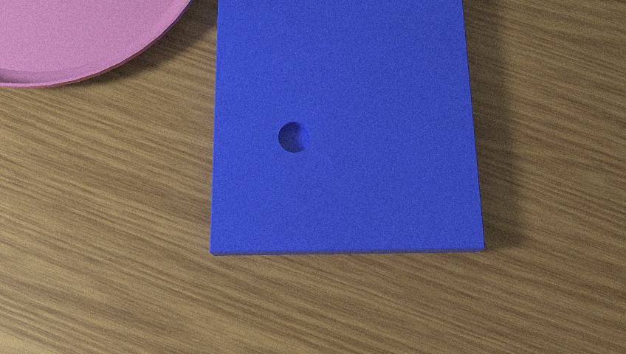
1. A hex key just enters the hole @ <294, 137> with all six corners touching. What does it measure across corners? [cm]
1.4 centimetres.
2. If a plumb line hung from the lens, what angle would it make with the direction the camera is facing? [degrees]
15°.
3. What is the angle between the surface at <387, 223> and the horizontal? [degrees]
0°.
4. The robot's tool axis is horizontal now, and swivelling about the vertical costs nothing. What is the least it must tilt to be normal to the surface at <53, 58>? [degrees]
90°.
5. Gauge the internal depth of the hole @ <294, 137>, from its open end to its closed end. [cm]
0.5 centimetres.
